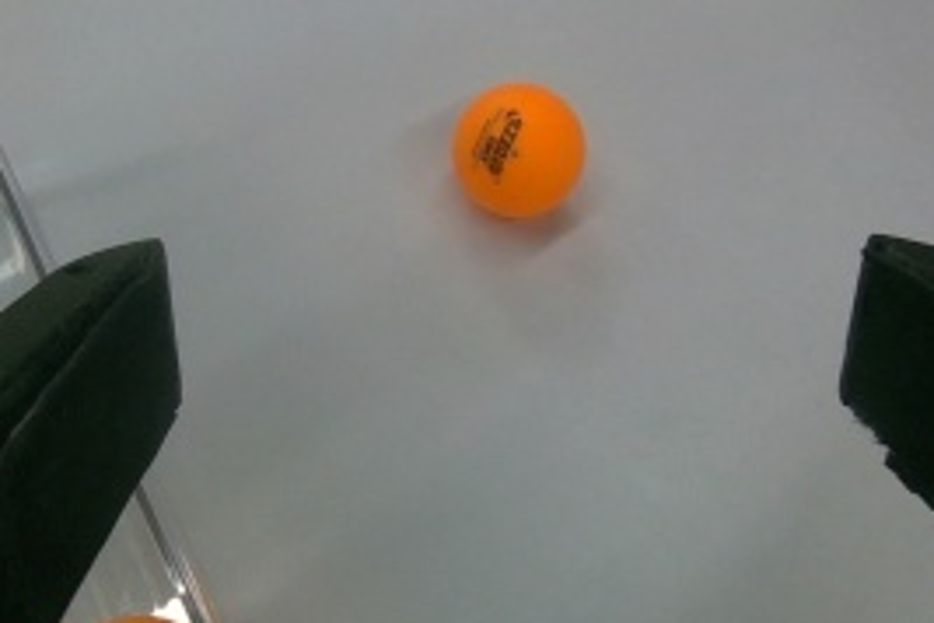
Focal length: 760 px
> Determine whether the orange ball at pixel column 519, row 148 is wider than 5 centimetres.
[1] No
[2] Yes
[1] No
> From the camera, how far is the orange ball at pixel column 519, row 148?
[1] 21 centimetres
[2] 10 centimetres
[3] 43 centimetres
[1] 21 centimetres
